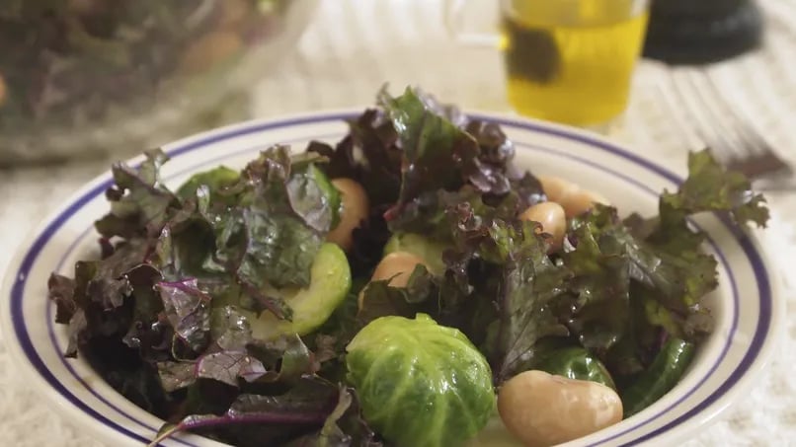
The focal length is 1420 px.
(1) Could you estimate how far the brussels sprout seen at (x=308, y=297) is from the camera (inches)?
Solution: Roughly 14.9in
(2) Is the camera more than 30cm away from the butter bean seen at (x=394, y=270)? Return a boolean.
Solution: True
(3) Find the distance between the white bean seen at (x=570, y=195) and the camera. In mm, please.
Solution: Roughly 420mm
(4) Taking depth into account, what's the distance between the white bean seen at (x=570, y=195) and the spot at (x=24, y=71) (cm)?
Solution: Roughly 19.9cm
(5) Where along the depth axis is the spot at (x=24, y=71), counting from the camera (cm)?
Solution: Roughly 49.2cm
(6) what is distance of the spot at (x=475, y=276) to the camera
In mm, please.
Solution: Roughly 376mm
